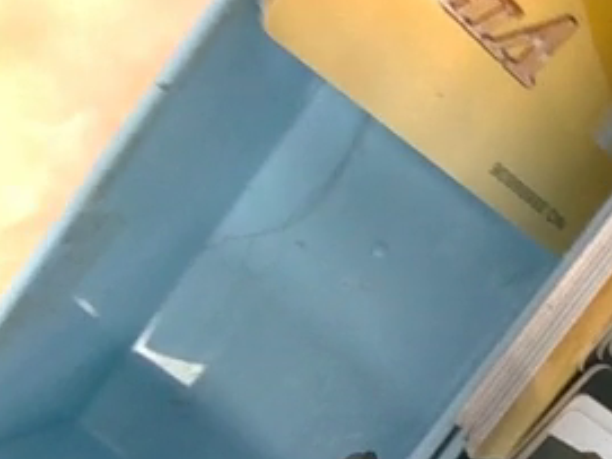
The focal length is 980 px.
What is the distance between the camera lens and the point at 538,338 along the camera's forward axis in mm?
162

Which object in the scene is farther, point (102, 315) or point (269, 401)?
point (269, 401)

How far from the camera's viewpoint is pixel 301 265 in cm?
23.7

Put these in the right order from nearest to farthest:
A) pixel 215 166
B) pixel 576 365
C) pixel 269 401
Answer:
pixel 576 365, pixel 215 166, pixel 269 401

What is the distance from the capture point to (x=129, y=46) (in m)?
0.249

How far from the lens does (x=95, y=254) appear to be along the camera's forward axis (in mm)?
197

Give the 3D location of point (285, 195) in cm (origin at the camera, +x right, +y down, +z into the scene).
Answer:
(-0.4, -0.8, 23.7)

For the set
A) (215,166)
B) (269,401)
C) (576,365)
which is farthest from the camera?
(269,401)

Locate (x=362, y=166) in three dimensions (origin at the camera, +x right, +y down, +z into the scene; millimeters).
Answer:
(14, -14, 233)

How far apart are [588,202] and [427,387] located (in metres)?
0.066

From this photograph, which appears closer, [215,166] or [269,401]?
[215,166]

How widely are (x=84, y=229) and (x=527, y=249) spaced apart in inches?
3.90

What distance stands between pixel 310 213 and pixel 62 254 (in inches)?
2.64

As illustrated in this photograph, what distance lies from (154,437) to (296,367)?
39 mm

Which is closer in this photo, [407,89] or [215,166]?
[407,89]

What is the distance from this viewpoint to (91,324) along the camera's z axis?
0.216 meters

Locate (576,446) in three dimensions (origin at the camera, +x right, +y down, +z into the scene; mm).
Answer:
(49, 39, 170)

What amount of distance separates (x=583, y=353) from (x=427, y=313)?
0.066 meters

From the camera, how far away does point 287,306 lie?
9.36 inches

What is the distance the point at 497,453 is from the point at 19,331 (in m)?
0.091

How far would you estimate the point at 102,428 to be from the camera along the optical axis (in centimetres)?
24.5

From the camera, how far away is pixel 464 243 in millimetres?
230

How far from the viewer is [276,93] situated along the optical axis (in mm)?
216
